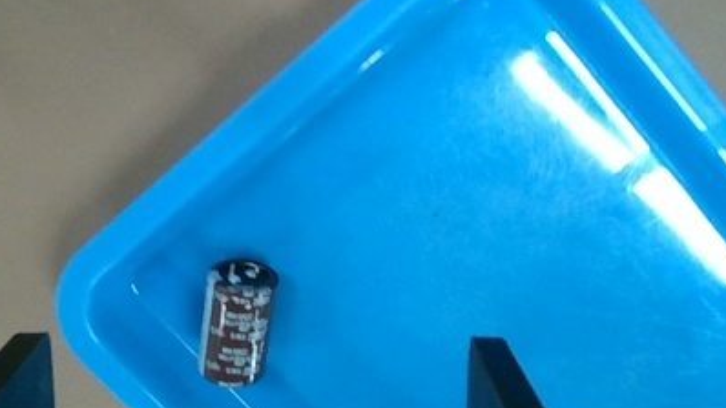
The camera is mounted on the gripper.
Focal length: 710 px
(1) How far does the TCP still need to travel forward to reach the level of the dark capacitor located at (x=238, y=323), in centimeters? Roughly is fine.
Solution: approx. 12 centimeters
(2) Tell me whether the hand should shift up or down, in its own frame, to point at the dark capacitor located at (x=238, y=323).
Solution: down
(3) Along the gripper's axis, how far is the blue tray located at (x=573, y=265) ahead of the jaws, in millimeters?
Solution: approx. 140 millimeters
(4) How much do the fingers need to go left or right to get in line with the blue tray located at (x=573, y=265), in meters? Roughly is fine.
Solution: 0.13 meters to the right
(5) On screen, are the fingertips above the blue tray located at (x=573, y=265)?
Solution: no
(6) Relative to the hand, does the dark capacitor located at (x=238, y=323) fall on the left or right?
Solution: left
